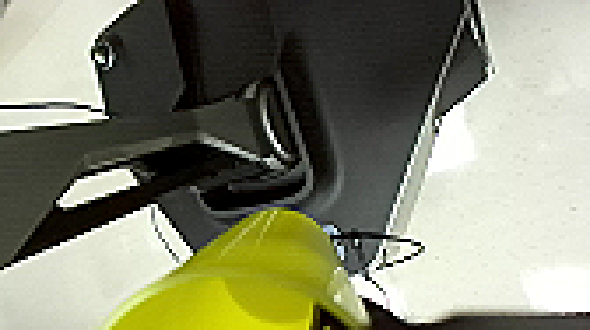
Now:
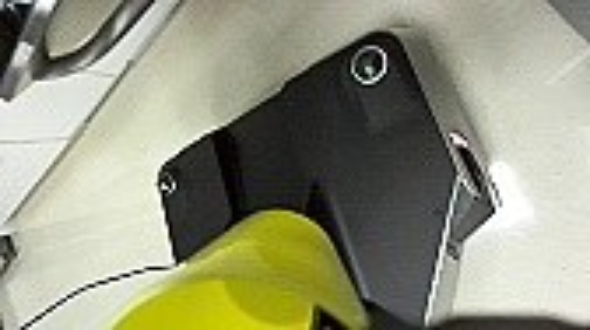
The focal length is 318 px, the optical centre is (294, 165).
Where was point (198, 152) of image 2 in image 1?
[143, 11]
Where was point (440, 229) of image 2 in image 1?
[434, 81]
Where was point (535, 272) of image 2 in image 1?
[501, 165]
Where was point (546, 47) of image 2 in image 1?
out of view
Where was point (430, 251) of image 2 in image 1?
[419, 106]
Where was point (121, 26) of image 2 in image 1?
out of view
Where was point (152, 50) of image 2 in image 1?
out of view
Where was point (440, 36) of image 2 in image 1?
out of view
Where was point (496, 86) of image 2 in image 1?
out of view
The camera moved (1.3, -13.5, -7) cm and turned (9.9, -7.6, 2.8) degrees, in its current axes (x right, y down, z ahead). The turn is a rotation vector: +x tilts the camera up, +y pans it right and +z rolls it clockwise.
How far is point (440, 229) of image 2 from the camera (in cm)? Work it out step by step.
Same point in image 1: (434, 81)
Lens distortion: small
Without the rotation = (434, 81) rotated by (-9.9, 7.6, -2.8) degrees = (479, 126)
Shift in y = 126 - 229 = -103 px
Pixels from centre = 126 - 165 = -39 px
Depth = (focal length · move down - pixels from centre · move ahead) / shift = (318 · (-13.5) - (-39) · (-7)) / (-103) = (-4293 - 273) / (-103) = -4566 / (-103) = 44.3 cm
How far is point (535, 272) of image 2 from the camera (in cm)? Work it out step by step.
Same point in image 1: (501, 165)
Lens distortion: small
Without the rotation = (501, 165) rotated by (-9.9, 7.6, -2.8) degrees = (572, 211)
Shift in y = 211 - 272 = -61 px
Pixels from centre = 211 - 165 = 46 px
Depth = (focal length · move down - pixels from centre · move ahead) / shift = (318 · (-13.5) - 46 · (-7)) / (-61) = (-4293 - (-322)) / (-61) = -3971 / (-61) = 65.1 cm
